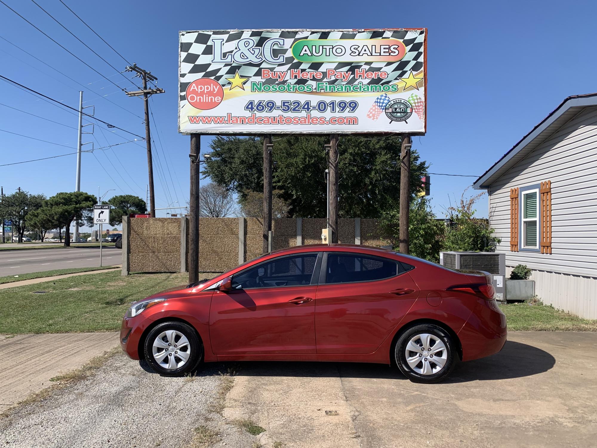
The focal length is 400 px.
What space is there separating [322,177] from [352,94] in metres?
7.53

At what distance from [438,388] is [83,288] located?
1097 cm

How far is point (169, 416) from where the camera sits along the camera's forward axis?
373 centimetres

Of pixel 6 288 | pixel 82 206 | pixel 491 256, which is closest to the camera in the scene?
pixel 491 256

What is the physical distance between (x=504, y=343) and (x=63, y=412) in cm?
471

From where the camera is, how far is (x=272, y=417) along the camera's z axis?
12.2 ft

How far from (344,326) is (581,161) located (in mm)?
6792

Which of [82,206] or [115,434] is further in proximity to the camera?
[82,206]

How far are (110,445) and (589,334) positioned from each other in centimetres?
717

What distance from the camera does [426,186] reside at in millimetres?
29391

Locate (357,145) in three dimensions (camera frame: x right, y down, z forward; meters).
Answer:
(2.43, -3.24, 16.59)

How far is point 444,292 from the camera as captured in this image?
4520 millimetres

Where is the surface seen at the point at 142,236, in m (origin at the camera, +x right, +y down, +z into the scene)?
(-5.79, 0.48, 14.84)

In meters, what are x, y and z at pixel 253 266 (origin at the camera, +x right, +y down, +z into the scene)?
(-0.54, 0.52, 4.84)

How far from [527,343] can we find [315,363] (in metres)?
3.34

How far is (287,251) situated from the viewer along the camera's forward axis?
16.2 feet

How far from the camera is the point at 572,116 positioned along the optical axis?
834 centimetres

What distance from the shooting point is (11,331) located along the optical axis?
6.93 meters

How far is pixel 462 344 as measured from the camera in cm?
447

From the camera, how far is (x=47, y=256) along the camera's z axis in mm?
29062

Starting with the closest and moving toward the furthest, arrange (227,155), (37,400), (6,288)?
(37,400)
(6,288)
(227,155)

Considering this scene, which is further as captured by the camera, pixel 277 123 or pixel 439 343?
pixel 277 123

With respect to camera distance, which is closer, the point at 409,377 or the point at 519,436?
the point at 519,436
